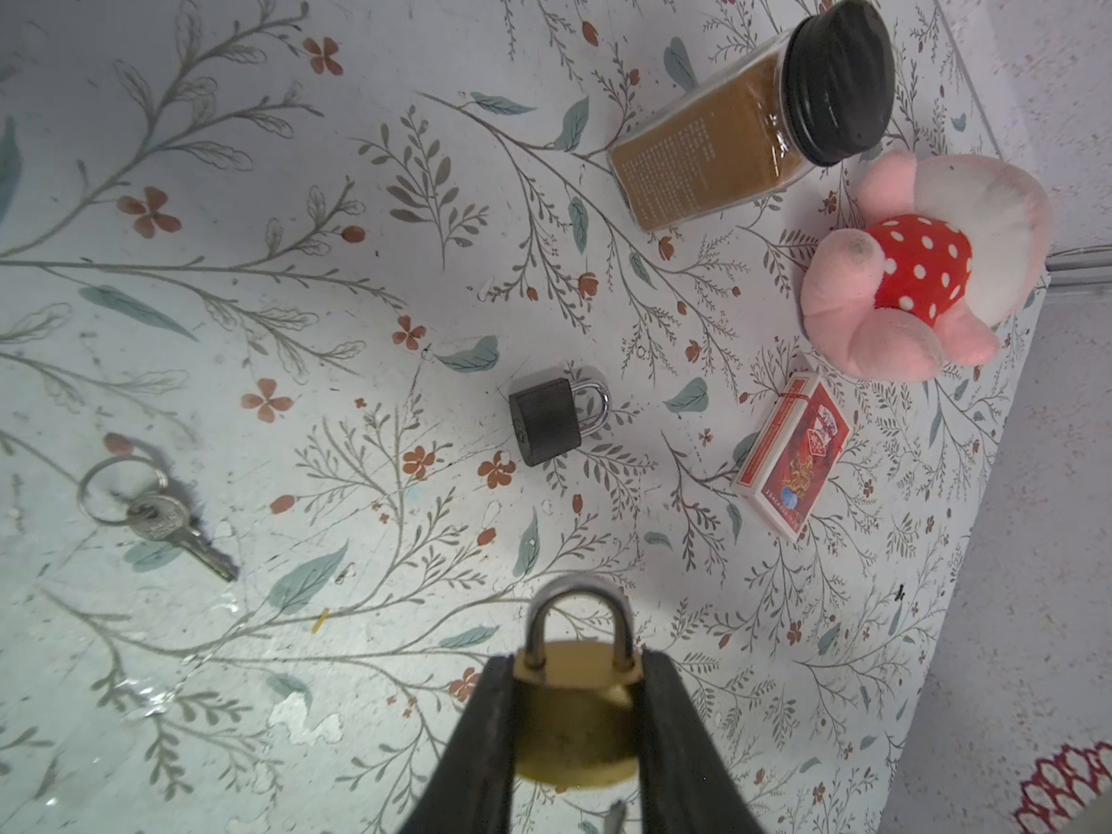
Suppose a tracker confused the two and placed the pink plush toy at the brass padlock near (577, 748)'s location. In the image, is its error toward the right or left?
left
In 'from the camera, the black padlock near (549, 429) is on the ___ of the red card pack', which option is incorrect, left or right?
right
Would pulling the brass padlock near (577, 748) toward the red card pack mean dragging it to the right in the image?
yes
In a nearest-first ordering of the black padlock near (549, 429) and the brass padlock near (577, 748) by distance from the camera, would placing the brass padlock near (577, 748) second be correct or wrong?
wrong
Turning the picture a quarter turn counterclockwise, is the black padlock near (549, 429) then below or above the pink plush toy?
below
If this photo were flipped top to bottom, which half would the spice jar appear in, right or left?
right
